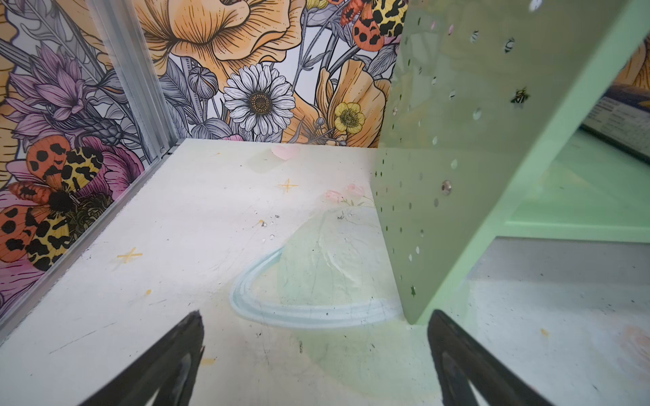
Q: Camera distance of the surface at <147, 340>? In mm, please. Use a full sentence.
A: The range from the camera to the surface at <147, 340> is 171 millimetres.
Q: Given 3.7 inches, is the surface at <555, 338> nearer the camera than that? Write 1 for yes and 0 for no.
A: 0
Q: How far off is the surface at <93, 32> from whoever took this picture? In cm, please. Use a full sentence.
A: The depth of the surface at <93, 32> is 30.5 centimetres.
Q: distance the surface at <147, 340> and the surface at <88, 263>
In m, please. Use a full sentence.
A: The surface at <147, 340> and the surface at <88, 263> sit about 0.108 metres from each other.
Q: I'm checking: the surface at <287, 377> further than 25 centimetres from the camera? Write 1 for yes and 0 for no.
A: 0
